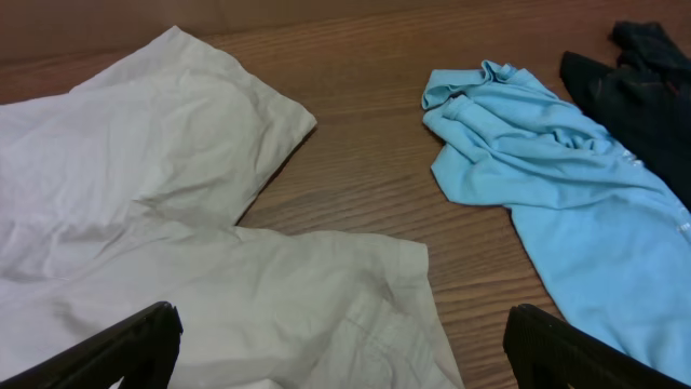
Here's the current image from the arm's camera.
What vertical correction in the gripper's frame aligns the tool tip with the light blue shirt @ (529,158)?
down 4.5 cm
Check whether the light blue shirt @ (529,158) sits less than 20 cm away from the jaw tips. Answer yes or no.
no
